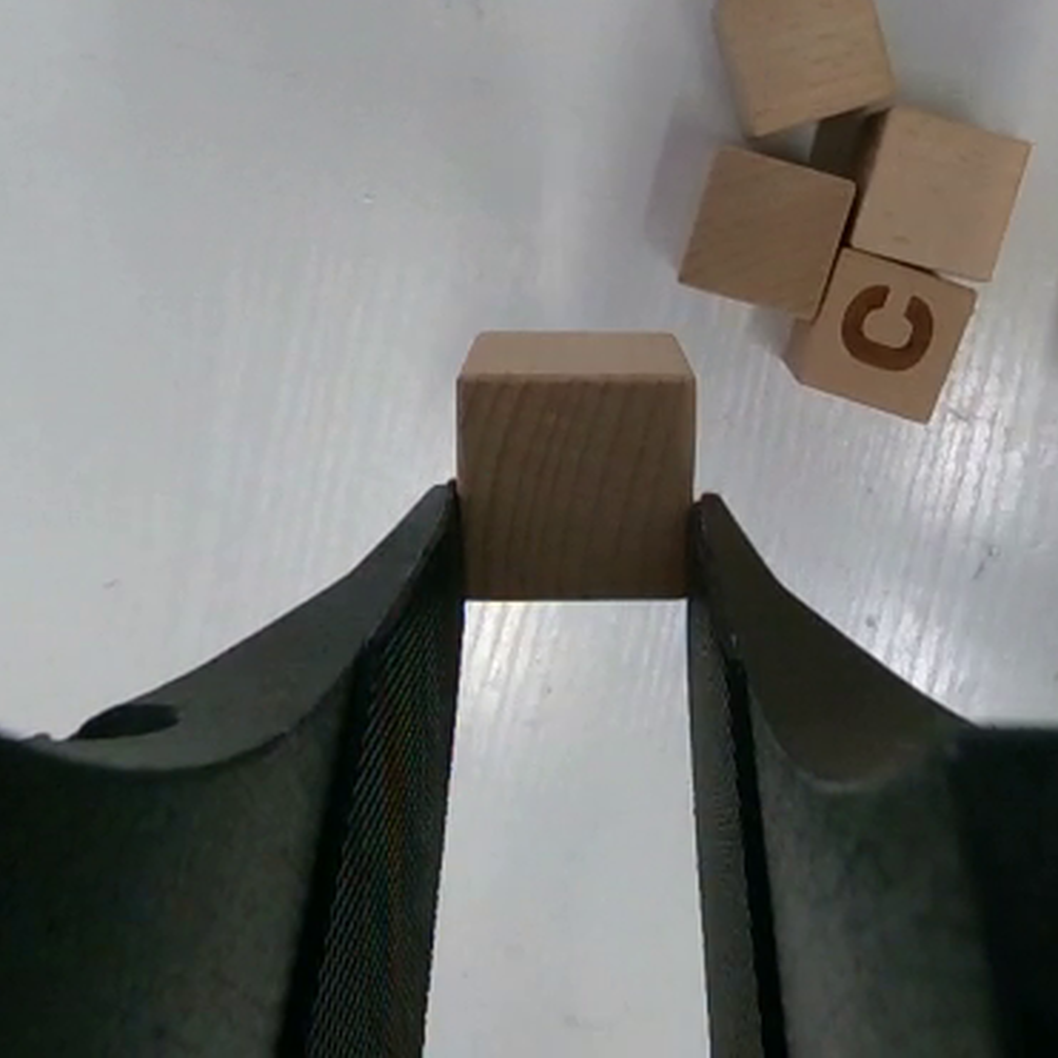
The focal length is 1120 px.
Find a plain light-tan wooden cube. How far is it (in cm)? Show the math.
Location: (571, 463)
Edge pixels: (457, 466), (694, 466)
Apparent span = 694 - 457 = 237 px
Actual span ≈ 3.0 cm
Depth = focal length · actual span / apparent span = 1120 · 3.0 / 237 = 14.2 cm
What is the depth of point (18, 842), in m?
0.032
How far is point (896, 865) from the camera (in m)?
0.031
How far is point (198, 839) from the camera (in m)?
0.032
